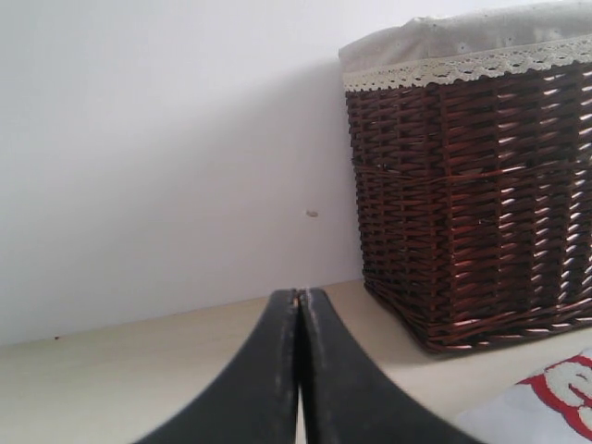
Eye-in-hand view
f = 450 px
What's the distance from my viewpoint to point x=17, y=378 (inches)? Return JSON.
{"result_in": 22.5}
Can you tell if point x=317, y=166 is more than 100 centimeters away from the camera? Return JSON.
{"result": false}
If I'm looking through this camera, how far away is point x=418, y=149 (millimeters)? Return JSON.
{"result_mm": 478}
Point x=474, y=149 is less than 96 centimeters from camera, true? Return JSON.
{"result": true}
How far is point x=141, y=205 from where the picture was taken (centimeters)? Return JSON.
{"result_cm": 65.4}
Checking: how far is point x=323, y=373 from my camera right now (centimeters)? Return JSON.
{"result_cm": 7.8}
